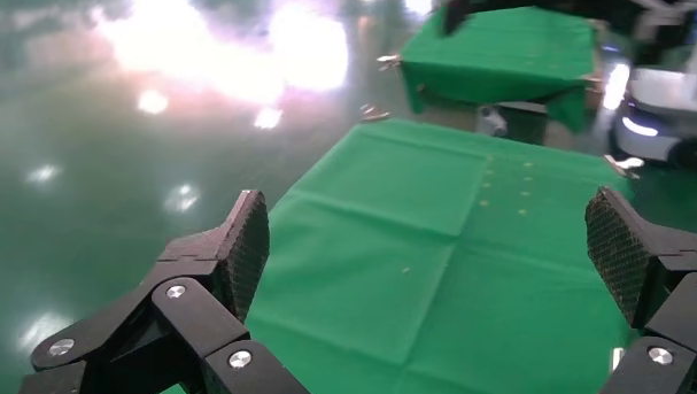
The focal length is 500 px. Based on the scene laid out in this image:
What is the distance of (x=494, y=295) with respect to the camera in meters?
0.72

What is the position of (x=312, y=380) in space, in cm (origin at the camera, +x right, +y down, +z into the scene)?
(-4.1, 22.0, 61.2)

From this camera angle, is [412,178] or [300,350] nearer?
[300,350]

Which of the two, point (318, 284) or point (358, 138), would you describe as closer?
point (318, 284)

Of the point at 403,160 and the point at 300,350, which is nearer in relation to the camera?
the point at 300,350

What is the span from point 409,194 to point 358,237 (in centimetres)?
14.6

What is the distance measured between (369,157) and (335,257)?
0.28 m

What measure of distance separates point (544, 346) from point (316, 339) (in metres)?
0.30

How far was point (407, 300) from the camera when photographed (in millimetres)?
710

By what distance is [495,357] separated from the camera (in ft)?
2.10

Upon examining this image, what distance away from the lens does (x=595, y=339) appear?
0.66 metres

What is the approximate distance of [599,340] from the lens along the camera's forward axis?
660 millimetres

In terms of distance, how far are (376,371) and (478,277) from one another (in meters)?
0.23

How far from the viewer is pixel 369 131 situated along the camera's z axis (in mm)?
1058

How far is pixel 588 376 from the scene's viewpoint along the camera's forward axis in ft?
2.03

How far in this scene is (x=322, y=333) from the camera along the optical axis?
664 mm

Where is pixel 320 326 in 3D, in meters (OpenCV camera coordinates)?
(-0.035, 0.171, 0.672)

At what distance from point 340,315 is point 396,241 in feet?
0.56

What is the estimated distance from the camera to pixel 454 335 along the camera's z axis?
2.184 ft

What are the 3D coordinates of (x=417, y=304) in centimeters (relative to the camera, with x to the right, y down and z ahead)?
(9.8, 15.2, 70.4)
